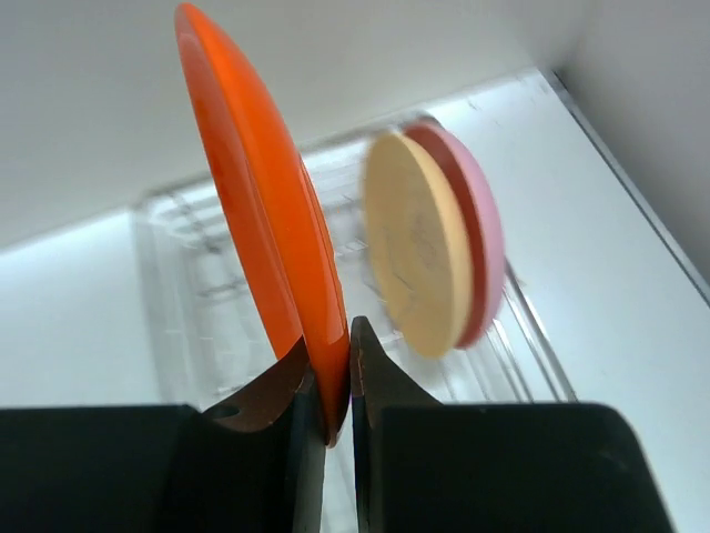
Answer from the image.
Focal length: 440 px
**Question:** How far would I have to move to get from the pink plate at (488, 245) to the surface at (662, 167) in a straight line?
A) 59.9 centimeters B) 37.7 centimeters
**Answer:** B

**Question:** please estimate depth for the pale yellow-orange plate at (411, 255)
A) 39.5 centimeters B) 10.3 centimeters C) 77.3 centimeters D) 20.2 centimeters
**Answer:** A

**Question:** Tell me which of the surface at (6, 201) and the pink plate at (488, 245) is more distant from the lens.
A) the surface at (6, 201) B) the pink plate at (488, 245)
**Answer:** A

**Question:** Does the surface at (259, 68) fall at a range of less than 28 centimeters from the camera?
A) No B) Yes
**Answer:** A

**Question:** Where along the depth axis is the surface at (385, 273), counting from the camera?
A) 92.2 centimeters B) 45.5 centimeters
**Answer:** B

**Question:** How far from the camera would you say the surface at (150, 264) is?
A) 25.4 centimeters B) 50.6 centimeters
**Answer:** B

